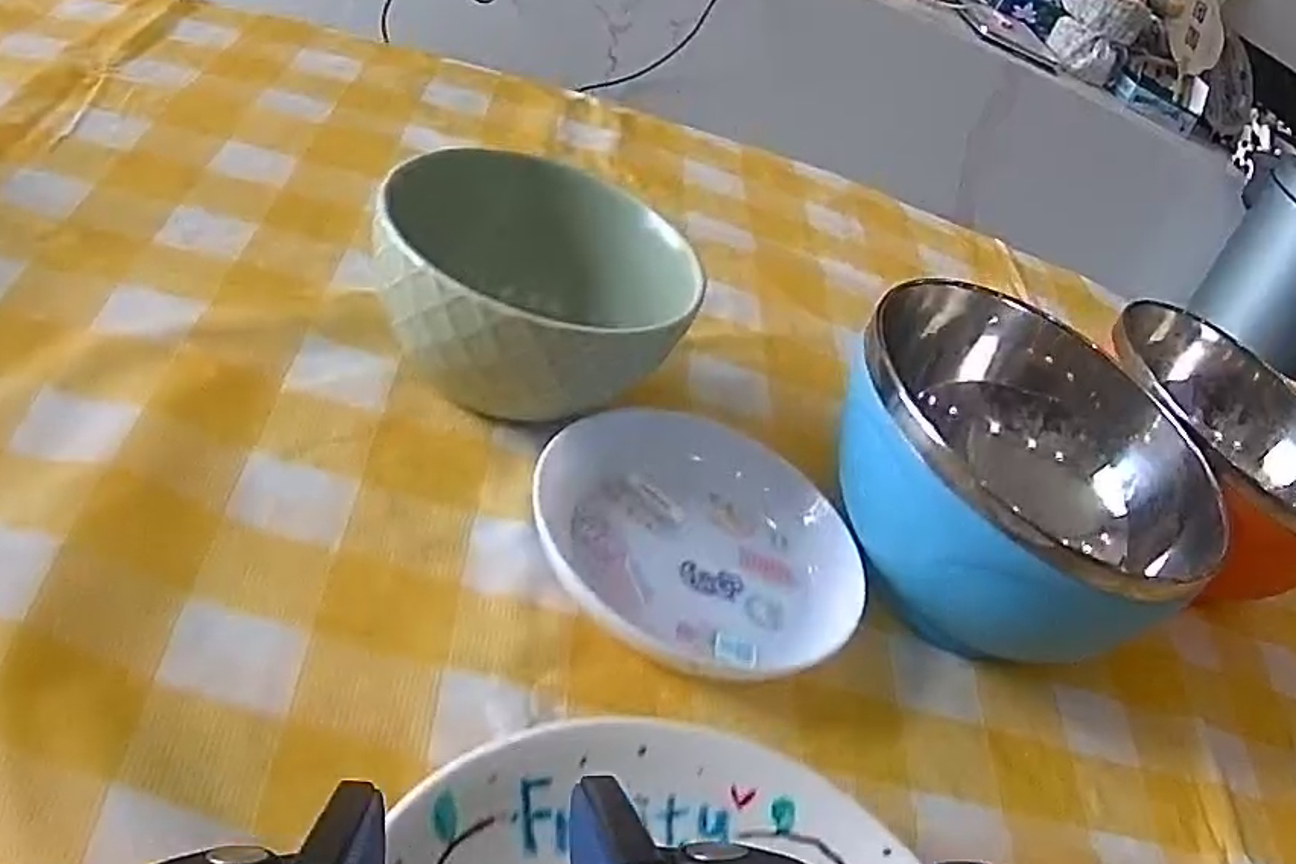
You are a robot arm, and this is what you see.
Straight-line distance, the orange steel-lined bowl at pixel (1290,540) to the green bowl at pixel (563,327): 0.26 m.
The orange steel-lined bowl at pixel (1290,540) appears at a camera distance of 0.32 m.
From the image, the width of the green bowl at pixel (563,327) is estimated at 0.10 m.
